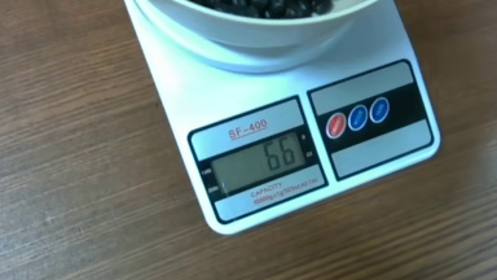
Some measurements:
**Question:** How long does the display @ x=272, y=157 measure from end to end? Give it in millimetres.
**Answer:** 51 millimeters

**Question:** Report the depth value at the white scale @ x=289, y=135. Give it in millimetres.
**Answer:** 242 millimeters

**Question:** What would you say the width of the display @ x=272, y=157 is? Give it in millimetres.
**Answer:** 21 millimeters

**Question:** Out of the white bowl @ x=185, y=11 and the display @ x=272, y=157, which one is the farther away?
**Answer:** the display

